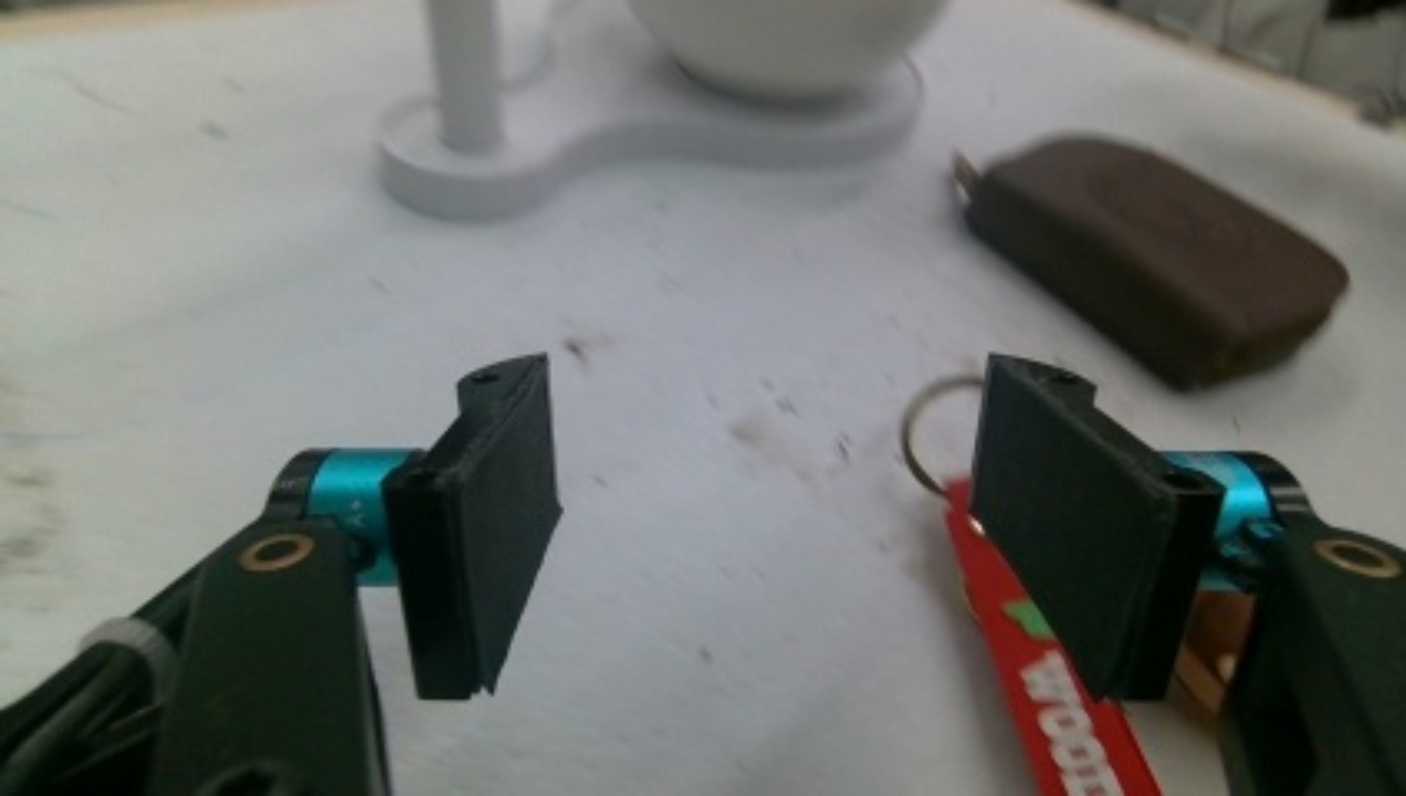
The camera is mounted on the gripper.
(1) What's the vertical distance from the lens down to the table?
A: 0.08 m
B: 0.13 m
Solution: B
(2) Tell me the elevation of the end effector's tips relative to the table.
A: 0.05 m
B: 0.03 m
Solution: A
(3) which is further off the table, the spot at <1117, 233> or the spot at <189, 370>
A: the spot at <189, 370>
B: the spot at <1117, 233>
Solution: B
